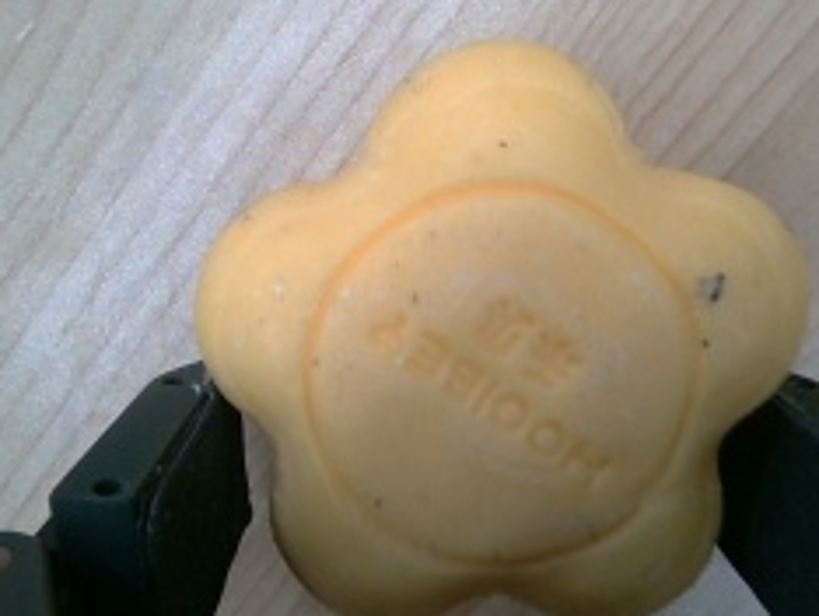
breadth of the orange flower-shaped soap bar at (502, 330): 53 millimetres
